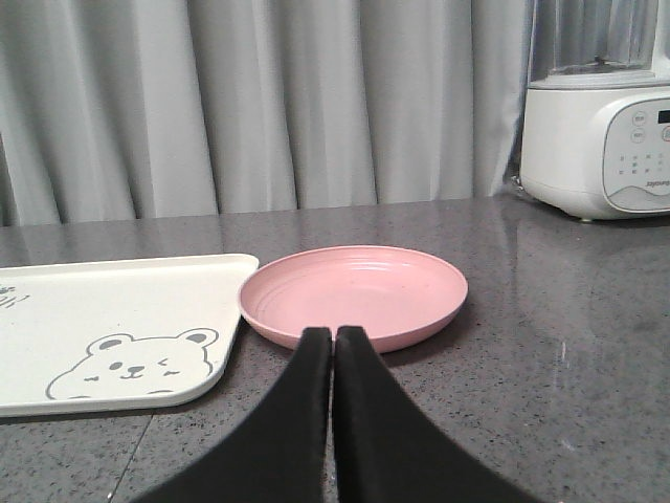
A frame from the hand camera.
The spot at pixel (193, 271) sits 22.2 in from the camera.
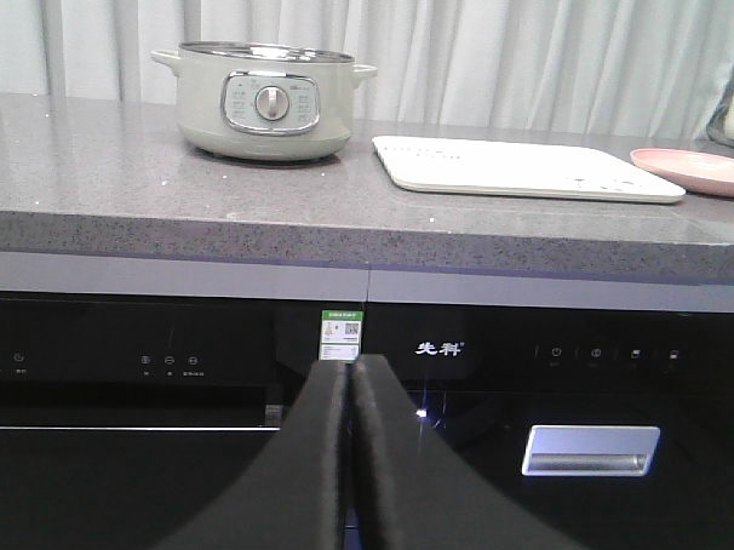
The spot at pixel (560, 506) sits 31.0 in from the camera.
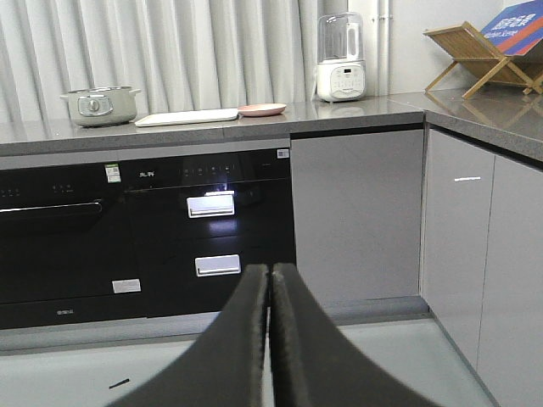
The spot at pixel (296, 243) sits 61.5 in from the camera.
